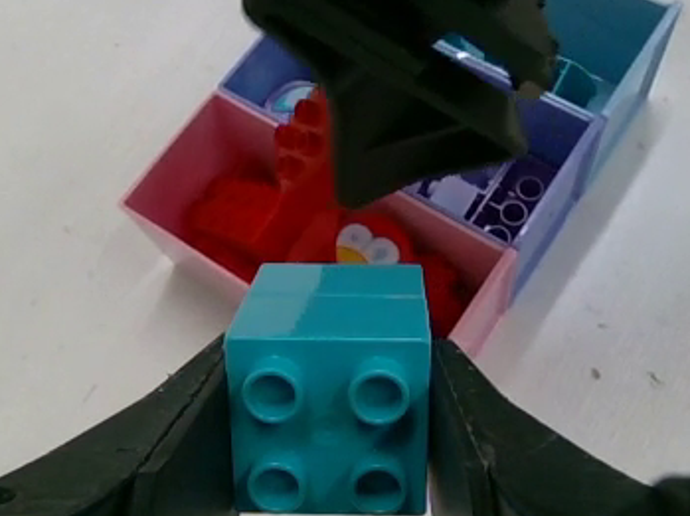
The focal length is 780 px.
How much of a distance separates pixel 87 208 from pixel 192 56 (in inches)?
4.51

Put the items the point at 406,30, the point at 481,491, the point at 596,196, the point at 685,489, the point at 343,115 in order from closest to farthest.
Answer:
the point at 685,489 → the point at 481,491 → the point at 406,30 → the point at 343,115 → the point at 596,196

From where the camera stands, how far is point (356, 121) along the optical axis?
240 millimetres

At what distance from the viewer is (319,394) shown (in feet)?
0.386

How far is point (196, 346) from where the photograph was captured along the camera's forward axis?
0.399 m

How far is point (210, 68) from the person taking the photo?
47.1 cm

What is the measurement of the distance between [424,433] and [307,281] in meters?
0.039

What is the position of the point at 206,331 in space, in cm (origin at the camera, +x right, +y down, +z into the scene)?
(-7.1, 3.8, 40.2)

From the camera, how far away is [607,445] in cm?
35.1

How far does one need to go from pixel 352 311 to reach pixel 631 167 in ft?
1.055

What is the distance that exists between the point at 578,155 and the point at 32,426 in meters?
0.297

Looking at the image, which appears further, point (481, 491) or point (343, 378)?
point (343, 378)

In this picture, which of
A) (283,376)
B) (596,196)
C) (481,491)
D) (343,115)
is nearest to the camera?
(481,491)

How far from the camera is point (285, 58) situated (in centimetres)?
40.8

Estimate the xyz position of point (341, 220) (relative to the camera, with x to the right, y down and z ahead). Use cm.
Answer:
(-0.2, -1.7, 35.6)

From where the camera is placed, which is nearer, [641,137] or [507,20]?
[507,20]

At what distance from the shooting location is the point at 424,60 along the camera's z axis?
203 millimetres

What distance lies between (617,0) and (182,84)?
0.251 m

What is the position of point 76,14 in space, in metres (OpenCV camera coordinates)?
(-0.174, -0.157, 0.505)

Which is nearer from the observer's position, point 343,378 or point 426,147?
point 343,378

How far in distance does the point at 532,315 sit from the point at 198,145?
185mm

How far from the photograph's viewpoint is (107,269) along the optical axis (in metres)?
0.426

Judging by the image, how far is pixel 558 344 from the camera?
0.373m
